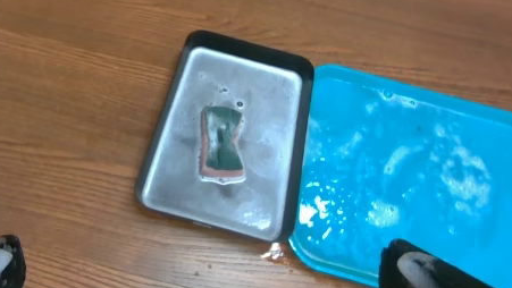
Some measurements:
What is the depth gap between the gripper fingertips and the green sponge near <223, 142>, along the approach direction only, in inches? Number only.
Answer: 13.4
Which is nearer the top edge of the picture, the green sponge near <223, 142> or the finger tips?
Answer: the green sponge near <223, 142>
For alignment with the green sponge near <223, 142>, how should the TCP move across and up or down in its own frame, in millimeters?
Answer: right: 25, then down: 153
